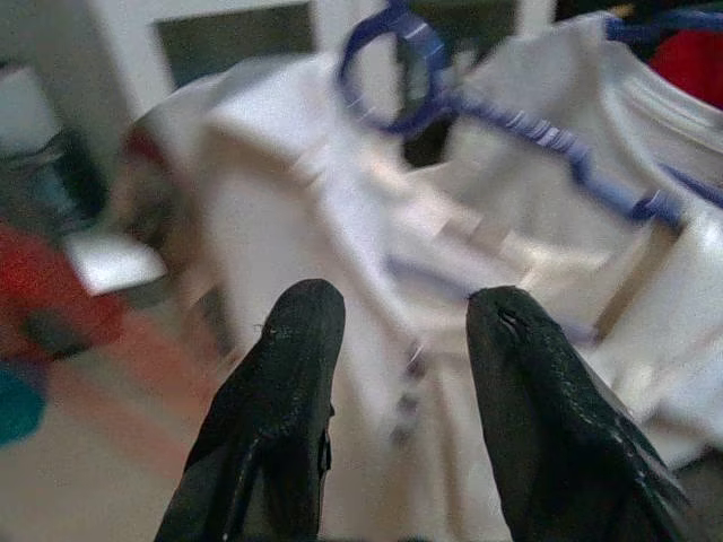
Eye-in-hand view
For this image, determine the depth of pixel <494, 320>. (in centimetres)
Around 8.0 cm.
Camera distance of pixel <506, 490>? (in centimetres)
Approximately 7.7 cm.
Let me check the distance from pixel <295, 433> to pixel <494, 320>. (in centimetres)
Roughly 3.9 cm in a straight line.
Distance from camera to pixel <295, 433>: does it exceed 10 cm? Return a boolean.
false
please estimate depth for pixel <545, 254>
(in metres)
0.213 m or so.
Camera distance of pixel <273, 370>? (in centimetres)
6.8 cm.
